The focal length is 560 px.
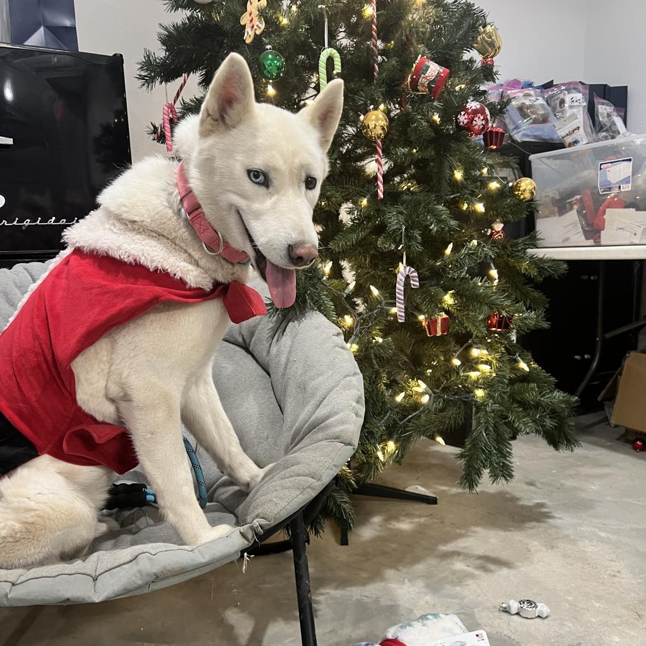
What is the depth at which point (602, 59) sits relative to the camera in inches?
126

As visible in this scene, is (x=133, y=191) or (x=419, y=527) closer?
(x=133, y=191)

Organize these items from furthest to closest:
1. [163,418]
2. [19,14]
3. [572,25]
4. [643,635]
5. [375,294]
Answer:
[572,25] > [19,14] > [375,294] > [643,635] > [163,418]

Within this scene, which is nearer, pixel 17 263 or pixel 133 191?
pixel 133 191

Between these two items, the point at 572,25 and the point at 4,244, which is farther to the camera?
the point at 572,25

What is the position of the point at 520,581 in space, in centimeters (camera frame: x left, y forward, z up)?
(-50, 141, -65)

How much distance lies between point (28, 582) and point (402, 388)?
118 centimetres

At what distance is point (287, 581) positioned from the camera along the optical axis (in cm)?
147

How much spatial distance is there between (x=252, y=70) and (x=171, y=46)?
0.33 metres

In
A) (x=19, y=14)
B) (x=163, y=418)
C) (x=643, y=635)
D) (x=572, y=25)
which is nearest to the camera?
(x=163, y=418)

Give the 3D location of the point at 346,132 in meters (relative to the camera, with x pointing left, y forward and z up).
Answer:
(-0.07, 1.70, 0.58)

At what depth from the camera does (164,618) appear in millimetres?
1342

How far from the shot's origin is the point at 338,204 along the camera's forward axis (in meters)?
1.65

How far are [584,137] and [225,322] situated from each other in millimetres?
2106

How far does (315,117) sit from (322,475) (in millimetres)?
631

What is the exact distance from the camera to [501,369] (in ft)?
5.67

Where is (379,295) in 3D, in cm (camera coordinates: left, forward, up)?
(-16, 163, 8)

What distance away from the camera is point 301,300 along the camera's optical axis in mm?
1380

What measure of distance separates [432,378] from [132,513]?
1037 millimetres

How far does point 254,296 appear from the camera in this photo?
40.4 inches

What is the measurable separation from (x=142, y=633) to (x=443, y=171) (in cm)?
144

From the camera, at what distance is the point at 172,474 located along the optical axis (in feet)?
3.06

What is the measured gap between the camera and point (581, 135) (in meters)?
2.45
